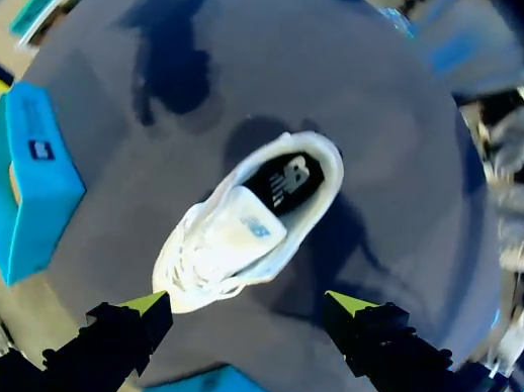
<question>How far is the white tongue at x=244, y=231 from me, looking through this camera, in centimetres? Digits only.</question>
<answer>18.6</answer>
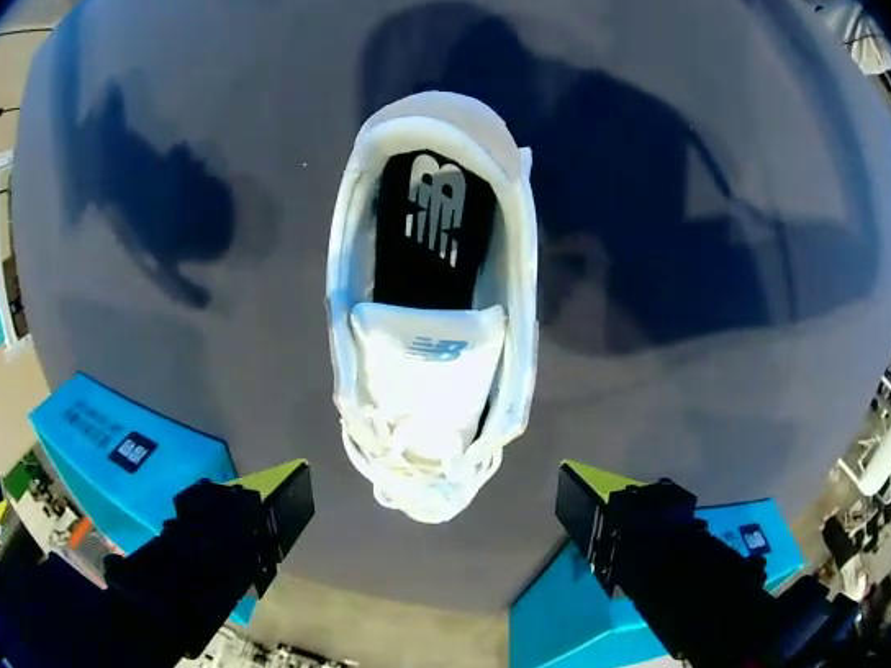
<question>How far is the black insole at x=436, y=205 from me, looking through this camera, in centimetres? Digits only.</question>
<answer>16.5</answer>
